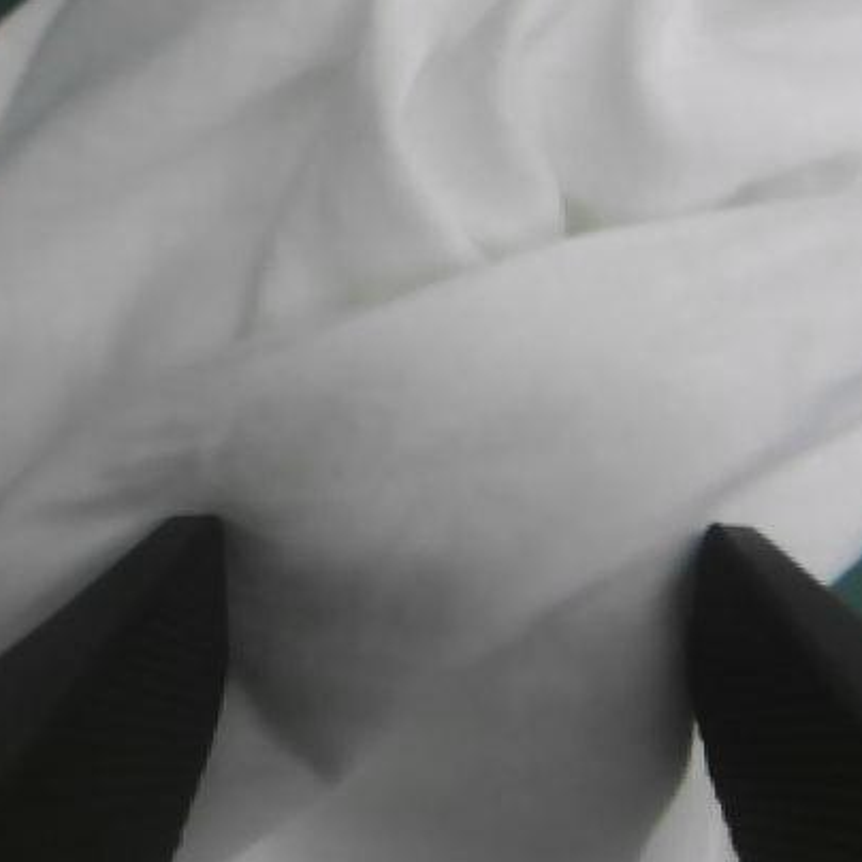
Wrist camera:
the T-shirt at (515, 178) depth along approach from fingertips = 0.018 m.
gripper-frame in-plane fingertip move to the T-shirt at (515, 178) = Right: 0.006 m / up: 0.045 m.
